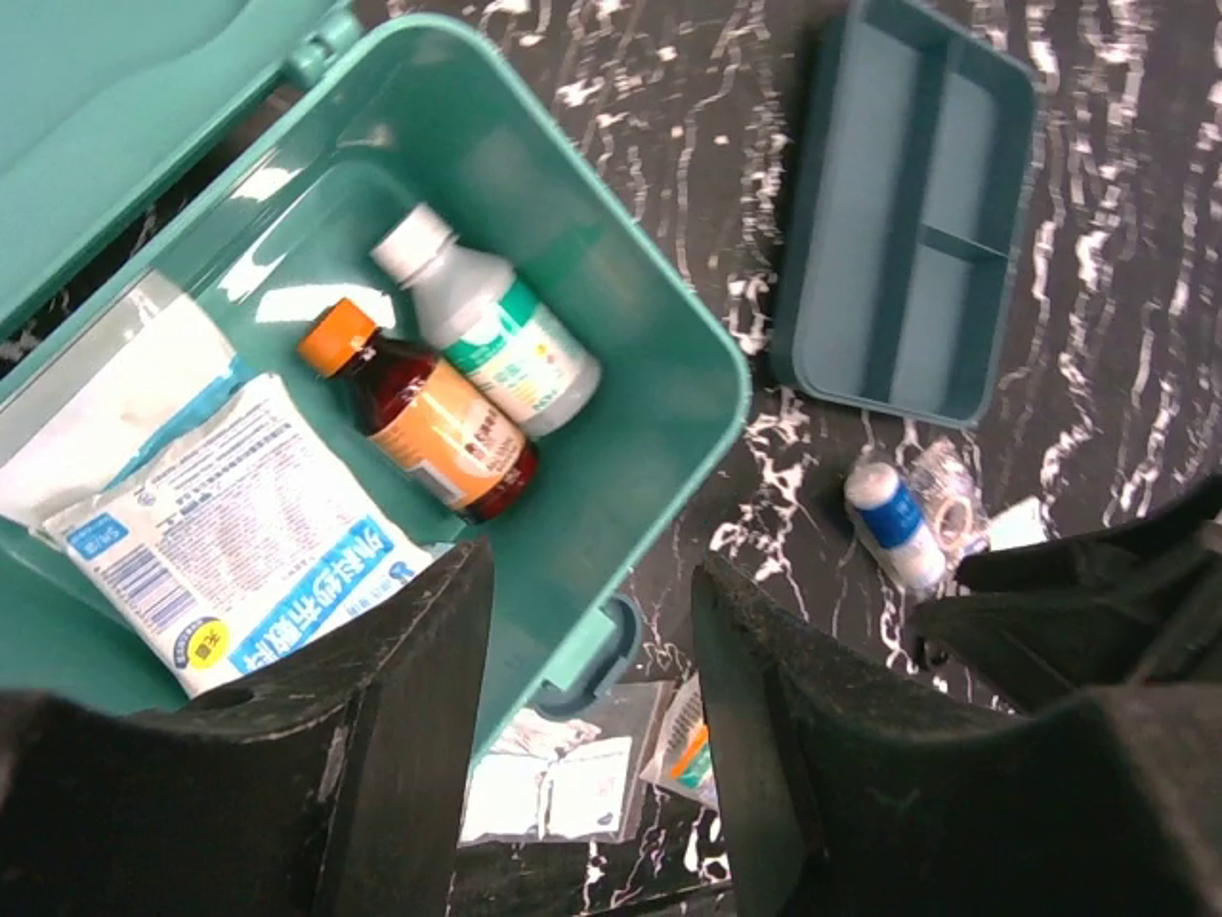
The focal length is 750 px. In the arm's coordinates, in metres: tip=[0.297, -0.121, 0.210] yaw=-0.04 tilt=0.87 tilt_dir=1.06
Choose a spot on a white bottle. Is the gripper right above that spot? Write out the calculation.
White bottle: at (482, 316)
Spot straight below the gripper: (397, 466)
Error right in the picture ~ 0.030 m
Error up in the picture ~ 0.057 m
Picture right, in the arm's axes = (cos(yaw), sin(yaw)) = (cos(-0.04), sin(-0.04)) = (0.999, -0.040)
Picture up, in the arm's axes = (-sin(yaw), cos(yaw)) = (0.040, 0.999)
Move = error right * picture right + error up * picture up = 0.030 * (0.999, -0.040) + 0.057 * (0.040, 0.999) = (0.032, 0.056) m
Target = tip + move = (0.297, -0.121) + (0.032, 0.056) = (0.329, -0.065) m
Length of the move = sqrt(0.032**2 + 0.056**2) = 0.064 m
Lined up (within 0.02 m)? 0.064 >= 0.02, so no
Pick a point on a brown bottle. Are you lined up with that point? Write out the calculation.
Brown bottle: at (422, 411)
Spot straight below the gripper: (397, 466)
Error right in the picture ~ 0.007 m
Error up in the picture ~ 0.021 m
Picture right, in the arm's axes = (cos(yaw), sin(yaw)) = (cos(-0.04), sin(-0.04)) = (0.999, -0.040)
Picture up, in the arm's axes = (-sin(yaw), cos(yaw)) = (0.040, 0.999)
Move = error right * picture right + error up * picture up = 0.007 * (0.999, -0.040) + 0.021 * (0.040, 0.999) = (0.008, 0.021) m
Target = tip + move = (0.297, -0.121) + (0.008, 0.021) = (0.305, -0.100) m
Length of the move = sqrt(0.008**2 + 0.021**2) = 0.022 m
Lined up (within 0.02 m)? 0.022 >= 0.02, so no
